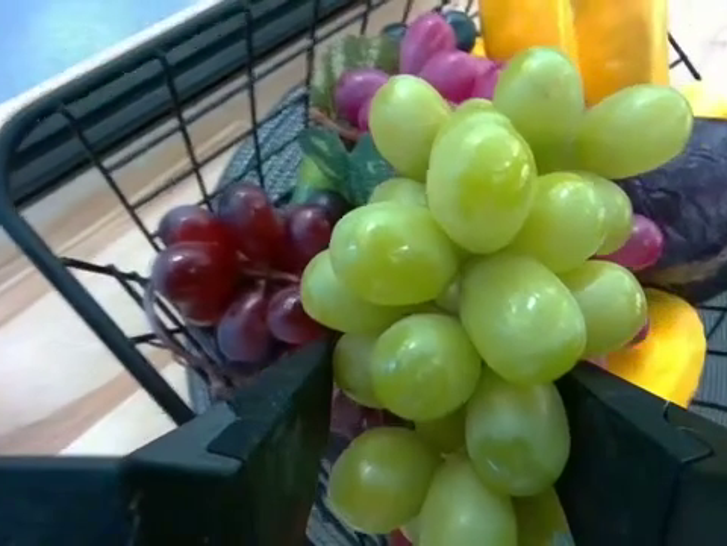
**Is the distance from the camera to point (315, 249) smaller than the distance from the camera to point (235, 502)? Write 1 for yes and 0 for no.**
0

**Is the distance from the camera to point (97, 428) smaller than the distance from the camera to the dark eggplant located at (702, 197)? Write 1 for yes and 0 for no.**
0

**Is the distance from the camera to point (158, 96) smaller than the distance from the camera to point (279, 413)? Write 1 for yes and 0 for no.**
0

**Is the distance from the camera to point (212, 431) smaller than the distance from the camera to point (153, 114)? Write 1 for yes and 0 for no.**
1

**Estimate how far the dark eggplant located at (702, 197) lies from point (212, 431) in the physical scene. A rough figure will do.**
My estimate is 15 centimeters.

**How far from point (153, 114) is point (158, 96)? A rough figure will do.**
Looks like 1 centimeter.

